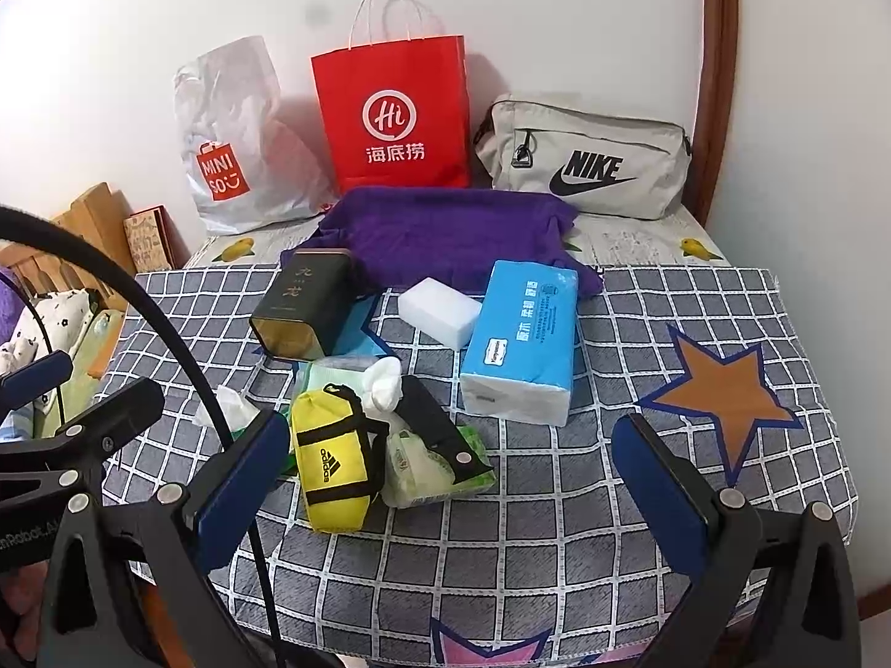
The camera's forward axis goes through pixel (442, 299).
Using the camera axes x right, y down, z forward, what are the x, y, z coordinates of the pale green packet in cm? (-2.2, 11.3, 24.4)
In the camera's frame, with x right, y down, z forward, what is the (x, y, z) position of the blue plastic-wrapped tissue pack in cm? (5.9, 3.1, 30.1)
Could you estimate the x, y, z coordinates of the white rolled sock relative to the camera? I'd like them in cm, and the axes are x right, y down, z forward. (-5.2, 6.3, 29.8)
